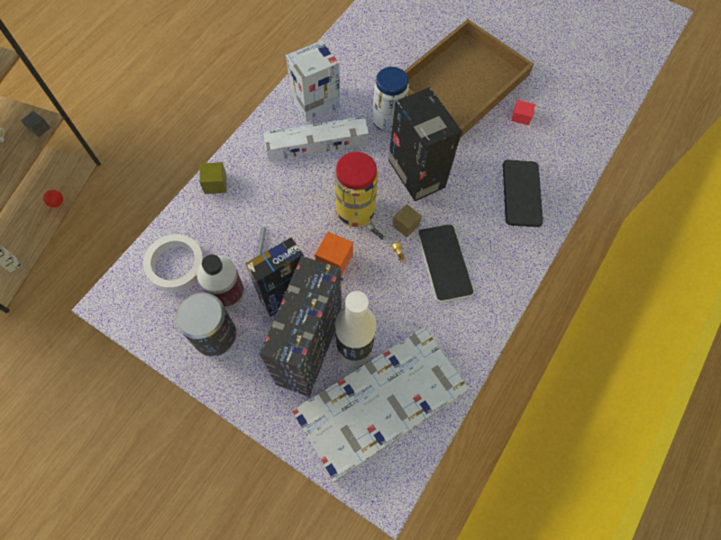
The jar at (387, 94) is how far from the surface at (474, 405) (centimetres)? 103.0
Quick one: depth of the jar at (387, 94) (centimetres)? 103.7
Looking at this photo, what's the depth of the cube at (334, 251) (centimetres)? 97.4
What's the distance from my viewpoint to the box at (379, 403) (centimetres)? 88.6
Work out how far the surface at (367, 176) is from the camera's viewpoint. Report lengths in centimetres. 92.6
